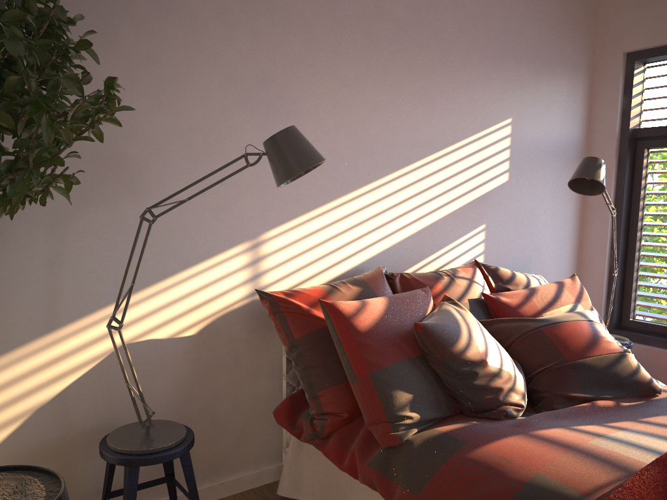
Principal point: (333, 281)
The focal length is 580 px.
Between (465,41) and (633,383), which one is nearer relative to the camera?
(633,383)

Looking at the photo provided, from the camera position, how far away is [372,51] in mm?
2849

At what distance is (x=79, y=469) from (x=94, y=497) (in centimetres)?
14

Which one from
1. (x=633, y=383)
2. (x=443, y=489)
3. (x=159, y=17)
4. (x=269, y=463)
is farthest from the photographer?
(x=269, y=463)

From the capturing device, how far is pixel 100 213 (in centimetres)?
219

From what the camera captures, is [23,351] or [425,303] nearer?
[23,351]

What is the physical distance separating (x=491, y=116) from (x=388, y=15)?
922 mm

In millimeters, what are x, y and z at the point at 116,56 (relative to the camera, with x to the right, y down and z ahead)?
(-810, -841, 2157)

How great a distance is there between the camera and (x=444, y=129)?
321cm

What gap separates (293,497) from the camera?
2.59 meters

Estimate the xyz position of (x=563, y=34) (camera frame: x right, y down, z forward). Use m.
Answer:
(1.49, -1.60, 3.73)

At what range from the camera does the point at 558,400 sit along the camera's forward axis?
7.87 ft

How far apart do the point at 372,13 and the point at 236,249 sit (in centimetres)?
135

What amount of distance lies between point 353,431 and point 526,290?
130 centimetres

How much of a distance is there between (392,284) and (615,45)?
2489 mm

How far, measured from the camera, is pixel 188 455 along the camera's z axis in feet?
6.88

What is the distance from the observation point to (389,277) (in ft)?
9.29

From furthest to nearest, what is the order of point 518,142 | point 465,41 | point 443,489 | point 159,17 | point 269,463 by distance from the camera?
1. point 518,142
2. point 465,41
3. point 269,463
4. point 159,17
5. point 443,489

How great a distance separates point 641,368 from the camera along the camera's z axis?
2532mm

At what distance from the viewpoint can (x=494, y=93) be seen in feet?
11.2

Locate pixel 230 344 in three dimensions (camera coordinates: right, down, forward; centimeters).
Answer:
(-46, 28, 259)

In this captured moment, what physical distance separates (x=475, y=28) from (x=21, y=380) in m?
2.87

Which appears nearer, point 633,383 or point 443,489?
point 443,489
